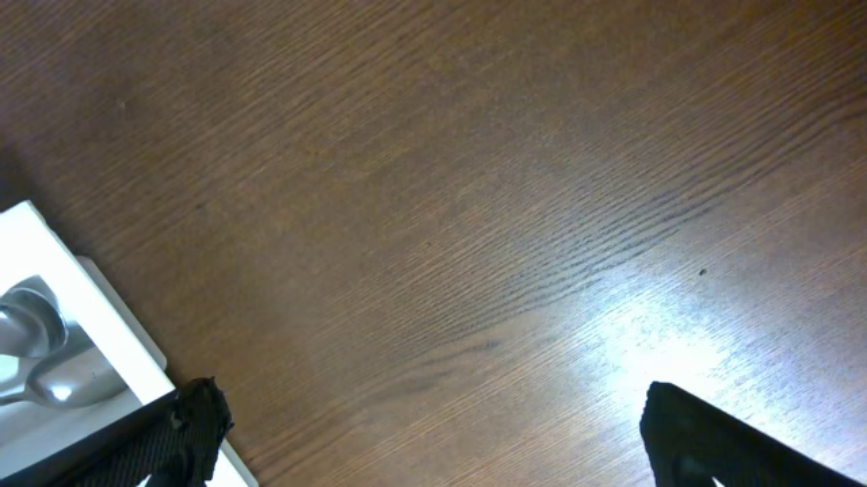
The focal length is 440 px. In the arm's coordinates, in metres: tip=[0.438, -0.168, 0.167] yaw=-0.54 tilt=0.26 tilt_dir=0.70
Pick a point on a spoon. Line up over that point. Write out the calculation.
Spoon: pixel (31, 322)
Going straight down, the gripper lands at: (405, 248)
Gap right in the picture ~ -0.205 m
Gap up in the picture ~ -0.037 m
Picture right, in the arm's axes = (cos(yaw), sin(yaw)) = (cos(-0.54), sin(-0.54)) = (0.858, -0.514)
Picture up, in the arm's axes = (-sin(yaw), cos(yaw)) = (0.514, 0.858)
Move = gap right * picture right + gap up * picture up = -0.205 * (0.858, -0.514) + (-0.037) * (0.514, 0.858) = (-0.195, 0.074) m
New position = tip + move = (0.438, -0.168) + (-0.195, 0.074) = (0.243, -0.094) m
Length of the move = sqrt((-0.195)**2 + 0.074**2) = 0.209 m
Lined up to begin with (within 0.02 m)? 0.209 >= 0.02, so no
